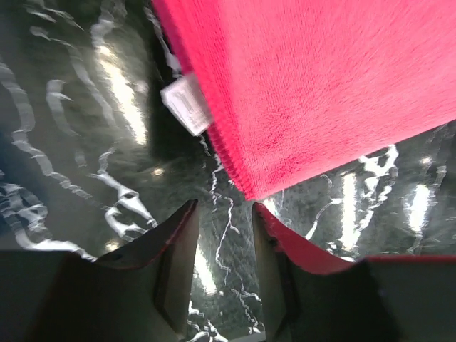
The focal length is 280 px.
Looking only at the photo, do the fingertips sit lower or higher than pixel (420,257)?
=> higher
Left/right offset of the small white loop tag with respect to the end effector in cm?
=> left: 1.9
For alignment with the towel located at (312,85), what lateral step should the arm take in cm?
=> right: 4.1
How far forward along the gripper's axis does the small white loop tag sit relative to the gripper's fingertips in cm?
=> 2.4
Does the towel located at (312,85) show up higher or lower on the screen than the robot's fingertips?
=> higher
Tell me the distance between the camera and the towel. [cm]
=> 13.1
